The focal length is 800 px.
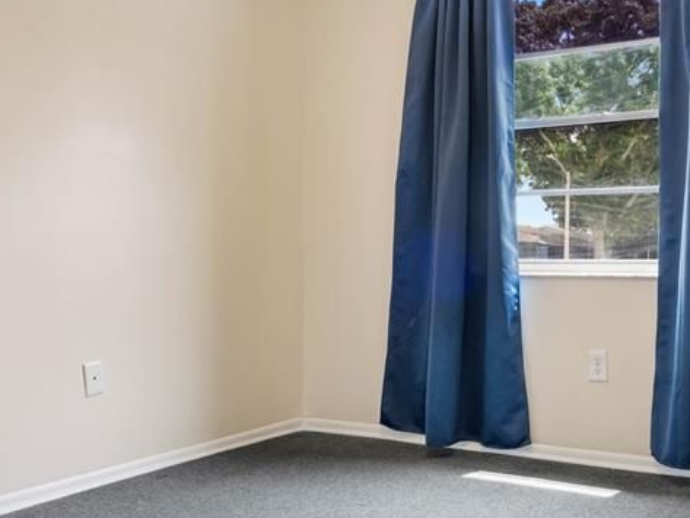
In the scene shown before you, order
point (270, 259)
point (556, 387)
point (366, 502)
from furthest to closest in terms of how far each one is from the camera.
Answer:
point (270, 259), point (556, 387), point (366, 502)

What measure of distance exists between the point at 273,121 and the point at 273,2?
544mm

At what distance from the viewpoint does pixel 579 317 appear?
3.03m

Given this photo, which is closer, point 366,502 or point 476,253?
point 366,502

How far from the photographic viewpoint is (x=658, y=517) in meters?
2.29

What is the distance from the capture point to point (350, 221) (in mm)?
3659

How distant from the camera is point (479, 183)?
320 centimetres

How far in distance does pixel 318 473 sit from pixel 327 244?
115 cm

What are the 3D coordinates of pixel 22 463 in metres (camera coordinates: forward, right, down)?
(2.66, -1.00, 0.64)

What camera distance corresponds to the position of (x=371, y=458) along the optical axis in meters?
3.15

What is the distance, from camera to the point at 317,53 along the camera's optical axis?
3788 mm

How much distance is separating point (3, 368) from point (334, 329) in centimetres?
147

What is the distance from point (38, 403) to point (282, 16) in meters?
2.00

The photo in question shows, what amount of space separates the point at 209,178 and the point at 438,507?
163cm

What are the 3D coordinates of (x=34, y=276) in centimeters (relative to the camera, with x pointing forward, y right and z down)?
(271, -98, 6)

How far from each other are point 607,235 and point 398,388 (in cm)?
108

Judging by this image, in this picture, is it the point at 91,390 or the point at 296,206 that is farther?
the point at 296,206

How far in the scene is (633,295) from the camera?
2.91 m

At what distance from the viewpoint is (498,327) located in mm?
3113

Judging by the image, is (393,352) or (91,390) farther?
(393,352)

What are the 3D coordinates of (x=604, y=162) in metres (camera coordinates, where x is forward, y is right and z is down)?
(3.09, 1.04, -0.38)

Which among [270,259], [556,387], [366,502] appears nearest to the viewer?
[366,502]

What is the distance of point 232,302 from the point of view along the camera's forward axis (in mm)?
3444
